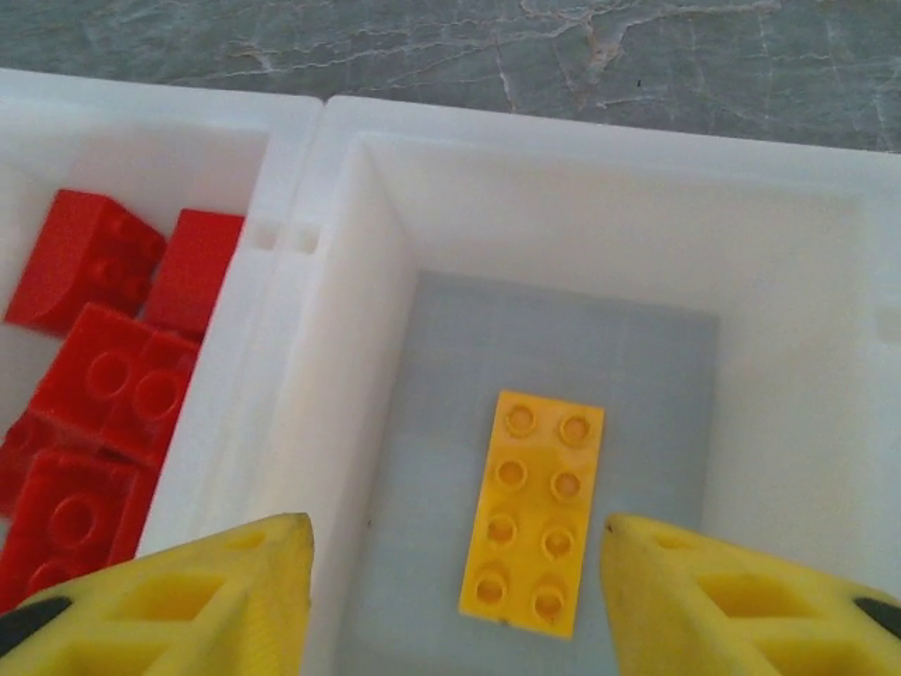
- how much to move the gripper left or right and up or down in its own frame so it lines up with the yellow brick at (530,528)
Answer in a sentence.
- Move 0.021 metres to the right and 0.046 metres down.
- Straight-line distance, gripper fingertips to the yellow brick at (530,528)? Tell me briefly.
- About 0.070 metres from the yellow brick at (530,528).
